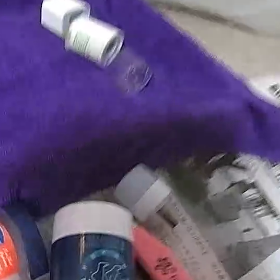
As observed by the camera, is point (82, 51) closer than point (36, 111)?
No

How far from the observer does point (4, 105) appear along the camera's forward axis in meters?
0.188

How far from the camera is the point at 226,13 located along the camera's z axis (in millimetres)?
337

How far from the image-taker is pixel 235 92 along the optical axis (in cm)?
19.2

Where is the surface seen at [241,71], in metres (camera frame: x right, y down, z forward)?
(0.095, -0.068, 0.288)

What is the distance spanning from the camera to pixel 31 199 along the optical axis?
0.139 metres

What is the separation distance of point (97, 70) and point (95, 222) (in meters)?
0.137

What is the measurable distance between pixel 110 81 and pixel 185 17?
0.161 m

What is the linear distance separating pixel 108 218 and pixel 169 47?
0.153 metres

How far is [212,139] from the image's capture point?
0.629ft

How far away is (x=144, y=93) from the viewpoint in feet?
0.730

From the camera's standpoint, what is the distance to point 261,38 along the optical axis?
35.7cm

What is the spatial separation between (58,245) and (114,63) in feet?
0.511

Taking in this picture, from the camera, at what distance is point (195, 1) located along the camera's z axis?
32.3 cm

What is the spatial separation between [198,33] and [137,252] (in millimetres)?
246

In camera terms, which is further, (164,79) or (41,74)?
(164,79)

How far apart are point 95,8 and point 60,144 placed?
16.0 cm

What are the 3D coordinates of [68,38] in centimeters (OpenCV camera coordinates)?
(-4.8, -7.5, 22.0)

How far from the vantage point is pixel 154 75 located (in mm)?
238

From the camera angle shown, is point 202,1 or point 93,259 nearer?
point 93,259

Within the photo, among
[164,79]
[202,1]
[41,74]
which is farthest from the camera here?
[202,1]

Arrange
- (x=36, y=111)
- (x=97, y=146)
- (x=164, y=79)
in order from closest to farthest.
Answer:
(x=97, y=146) → (x=36, y=111) → (x=164, y=79)

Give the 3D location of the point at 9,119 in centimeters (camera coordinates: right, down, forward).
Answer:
(-7.7, -1.5, 18.2)
